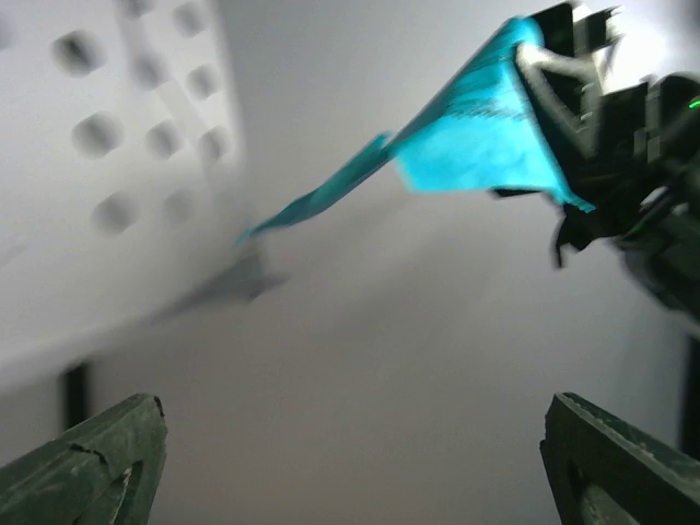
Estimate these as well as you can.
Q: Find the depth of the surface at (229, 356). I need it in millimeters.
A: 719 millimeters
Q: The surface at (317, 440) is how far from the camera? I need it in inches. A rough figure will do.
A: 28 inches
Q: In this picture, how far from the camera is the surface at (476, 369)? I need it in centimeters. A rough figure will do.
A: 67 centimeters
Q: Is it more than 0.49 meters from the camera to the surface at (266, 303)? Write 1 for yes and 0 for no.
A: 1
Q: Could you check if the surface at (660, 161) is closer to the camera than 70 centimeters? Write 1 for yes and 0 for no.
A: 1
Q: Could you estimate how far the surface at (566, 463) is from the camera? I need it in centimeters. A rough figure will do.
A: 8 centimeters
